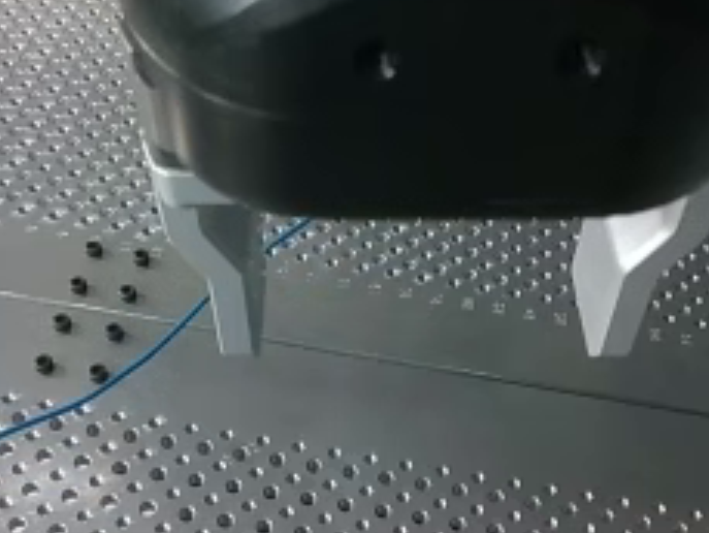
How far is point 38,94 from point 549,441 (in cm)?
43.0

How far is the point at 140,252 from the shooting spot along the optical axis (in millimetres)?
588

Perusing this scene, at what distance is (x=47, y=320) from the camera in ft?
1.795

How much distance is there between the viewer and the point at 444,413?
0.535 m

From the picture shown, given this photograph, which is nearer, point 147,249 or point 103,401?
point 103,401

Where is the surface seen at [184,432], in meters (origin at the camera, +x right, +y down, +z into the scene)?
(-0.092, 0.090, 0.507)

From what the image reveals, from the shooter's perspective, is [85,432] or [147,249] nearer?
[85,432]

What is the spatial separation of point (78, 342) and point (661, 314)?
36.2 centimetres

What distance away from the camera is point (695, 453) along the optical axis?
0.538 m

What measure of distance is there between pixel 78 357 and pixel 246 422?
0.103 meters

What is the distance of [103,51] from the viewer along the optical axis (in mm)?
722

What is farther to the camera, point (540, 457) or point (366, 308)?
point (366, 308)

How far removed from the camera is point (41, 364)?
20.66 inches

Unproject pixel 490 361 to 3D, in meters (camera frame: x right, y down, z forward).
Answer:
(0.082, 0.057, 0.566)

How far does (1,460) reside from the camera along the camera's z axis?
48.4 cm

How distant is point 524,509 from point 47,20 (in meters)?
0.518

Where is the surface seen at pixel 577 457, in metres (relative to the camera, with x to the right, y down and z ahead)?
(0.125, 0.107, 0.527)

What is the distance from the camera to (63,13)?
74.6 centimetres

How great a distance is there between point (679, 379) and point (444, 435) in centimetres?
15.7

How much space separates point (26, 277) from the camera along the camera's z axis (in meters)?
0.567

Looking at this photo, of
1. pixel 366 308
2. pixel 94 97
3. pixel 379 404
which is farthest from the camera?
pixel 94 97

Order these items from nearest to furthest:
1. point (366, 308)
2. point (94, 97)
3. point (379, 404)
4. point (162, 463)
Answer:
point (162, 463)
point (379, 404)
point (366, 308)
point (94, 97)

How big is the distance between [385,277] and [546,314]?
105mm
